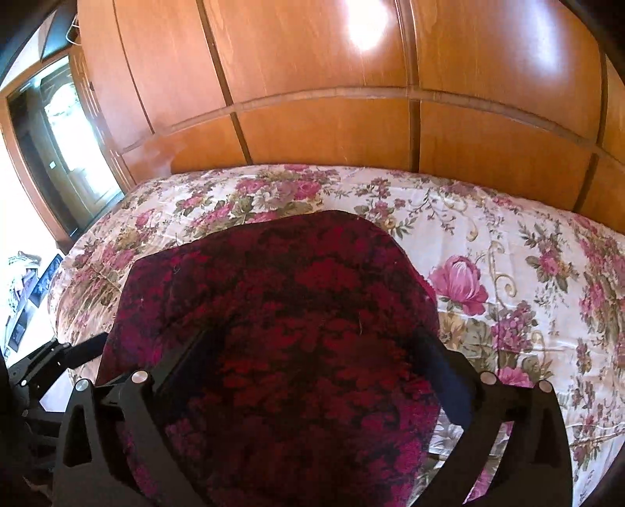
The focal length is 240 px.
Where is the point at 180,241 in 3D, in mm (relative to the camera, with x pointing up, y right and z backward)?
(30, -193, -318)

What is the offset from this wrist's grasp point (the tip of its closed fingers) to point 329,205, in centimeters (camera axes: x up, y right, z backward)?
(10.4, 2.2, -15.3)

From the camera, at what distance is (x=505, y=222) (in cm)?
20.7

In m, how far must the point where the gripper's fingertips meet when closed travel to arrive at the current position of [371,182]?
0.230

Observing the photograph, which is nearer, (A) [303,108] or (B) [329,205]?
(B) [329,205]

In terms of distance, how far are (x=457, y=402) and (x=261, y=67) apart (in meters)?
0.581

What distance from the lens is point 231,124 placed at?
1.718ft

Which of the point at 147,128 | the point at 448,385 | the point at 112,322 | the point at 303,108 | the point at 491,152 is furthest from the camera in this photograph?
the point at 147,128

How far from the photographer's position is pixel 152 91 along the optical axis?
0.490 m

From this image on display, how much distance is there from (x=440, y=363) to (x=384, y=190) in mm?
240

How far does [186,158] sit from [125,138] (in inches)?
16.22

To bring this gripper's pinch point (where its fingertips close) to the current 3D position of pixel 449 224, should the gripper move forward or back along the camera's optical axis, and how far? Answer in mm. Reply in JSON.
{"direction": "forward", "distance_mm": 95}

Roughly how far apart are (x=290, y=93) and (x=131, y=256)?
0.441m

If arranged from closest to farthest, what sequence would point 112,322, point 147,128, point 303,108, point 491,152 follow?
1. point 112,322
2. point 491,152
3. point 303,108
4. point 147,128

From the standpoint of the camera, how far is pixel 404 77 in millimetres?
300

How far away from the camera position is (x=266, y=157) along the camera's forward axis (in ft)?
1.862

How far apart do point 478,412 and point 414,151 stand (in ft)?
1.486

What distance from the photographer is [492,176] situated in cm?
33.6

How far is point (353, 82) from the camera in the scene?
0.348 meters

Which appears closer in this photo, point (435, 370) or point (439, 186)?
point (435, 370)

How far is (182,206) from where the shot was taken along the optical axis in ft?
1.262

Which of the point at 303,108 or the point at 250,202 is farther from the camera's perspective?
the point at 303,108

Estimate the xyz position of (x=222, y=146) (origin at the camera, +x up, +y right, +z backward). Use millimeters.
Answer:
(324, -249, -587)

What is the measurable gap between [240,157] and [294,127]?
0.197 m

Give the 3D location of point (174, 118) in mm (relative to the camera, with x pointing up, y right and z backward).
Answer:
(442, -419, -554)

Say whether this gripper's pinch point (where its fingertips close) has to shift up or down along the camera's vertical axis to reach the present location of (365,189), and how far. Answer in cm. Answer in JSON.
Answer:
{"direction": "up", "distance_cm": 12.7}

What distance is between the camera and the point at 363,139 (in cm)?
43.4
